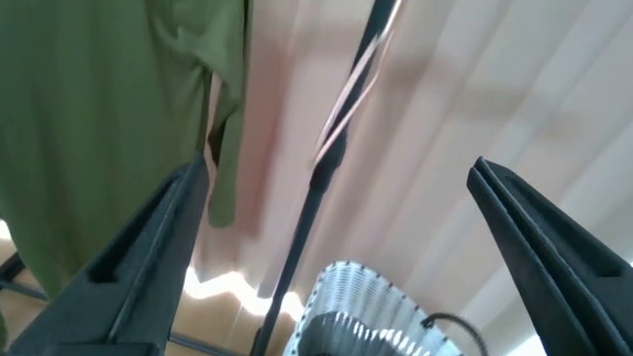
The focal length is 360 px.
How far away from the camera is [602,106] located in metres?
0.62

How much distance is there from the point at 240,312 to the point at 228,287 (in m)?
0.09

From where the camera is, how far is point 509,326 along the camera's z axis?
3.313 ft

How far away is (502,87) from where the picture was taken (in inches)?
24.51

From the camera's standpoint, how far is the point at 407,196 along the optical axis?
798 mm

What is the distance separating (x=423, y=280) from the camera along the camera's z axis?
3.165ft

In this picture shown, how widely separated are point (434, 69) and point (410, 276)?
1.887 ft

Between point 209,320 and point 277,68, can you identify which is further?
point 209,320

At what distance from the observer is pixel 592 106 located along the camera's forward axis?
62.6 centimetres

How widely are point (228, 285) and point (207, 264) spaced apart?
0.09 meters

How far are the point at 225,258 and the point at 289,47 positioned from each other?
63.4 cm

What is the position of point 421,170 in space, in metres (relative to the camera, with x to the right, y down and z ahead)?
(0.221, -0.015, 0.750)

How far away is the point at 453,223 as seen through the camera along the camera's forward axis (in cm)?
83.9

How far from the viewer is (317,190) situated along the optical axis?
1.578 feet

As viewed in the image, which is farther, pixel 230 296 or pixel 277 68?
pixel 230 296

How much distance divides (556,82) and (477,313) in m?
0.68

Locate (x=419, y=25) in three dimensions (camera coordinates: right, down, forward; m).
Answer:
(0.163, -0.242, 0.566)

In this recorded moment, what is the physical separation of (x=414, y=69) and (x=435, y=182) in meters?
0.27

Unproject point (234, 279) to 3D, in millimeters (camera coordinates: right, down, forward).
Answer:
(-248, 307, 1063)

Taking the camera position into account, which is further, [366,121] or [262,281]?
[262,281]

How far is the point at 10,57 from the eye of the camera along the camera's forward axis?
1.257ft
